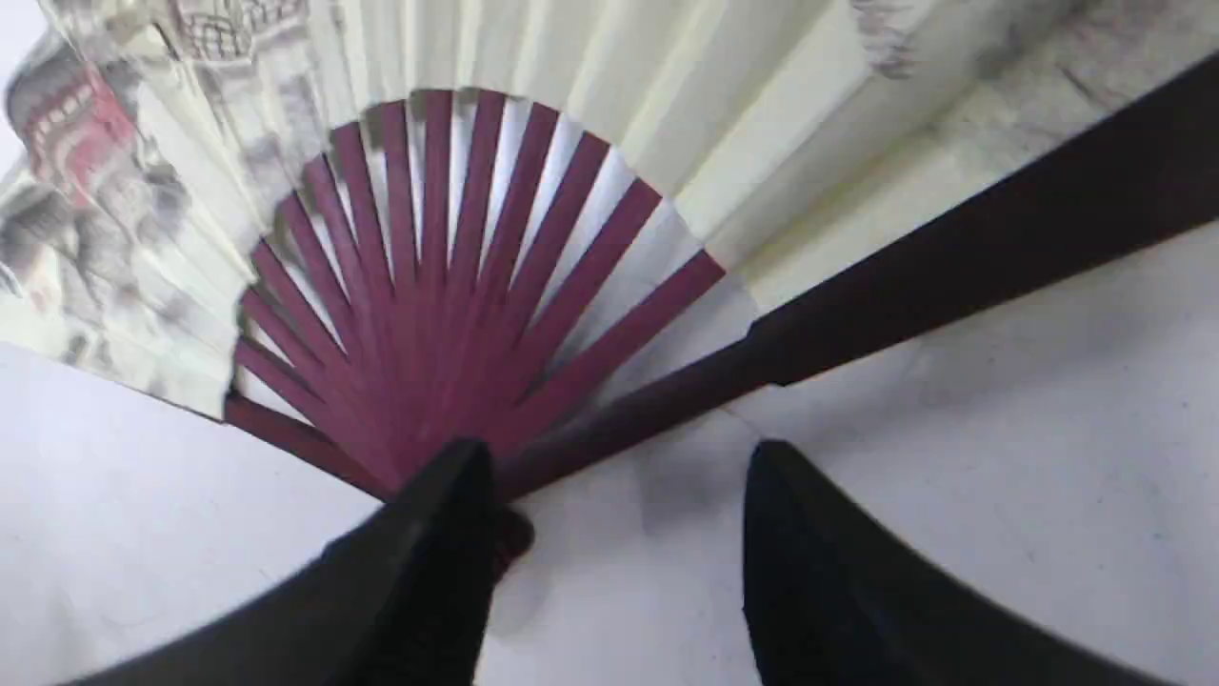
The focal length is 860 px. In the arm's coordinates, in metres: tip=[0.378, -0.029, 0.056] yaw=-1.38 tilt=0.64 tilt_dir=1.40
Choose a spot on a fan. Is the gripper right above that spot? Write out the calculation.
Fan: pixel (340, 191)
Going straight down, the gripper lands at: (802, 412)
Gap right in the picture ≈ -0.133 m
Gap up in the picture ≈ 0.041 m
Picture right, in the arm's axes = (cos(yaw), sin(yaw)) = (cos(-1.38), sin(-1.38)) = (0.190, -0.982)
Picture up, in the arm's axes = (-sin(yaw), cos(yaw)) = (0.982, 0.190)
Move = gap right × picture right + gap up × picture up = -0.133 × (0.190, -0.982) + 0.041 × (0.982, 0.190) = (0.015, 0.138) m
Target = tip + move = (0.378, -0.029) + (0.015, 0.138) = (0.393, 0.109) m
Distance to move = √(0.015² + 0.138²) = 0.139 m
Lined up (within 0.02 m)? 0.139 ≥ 0.02, so no
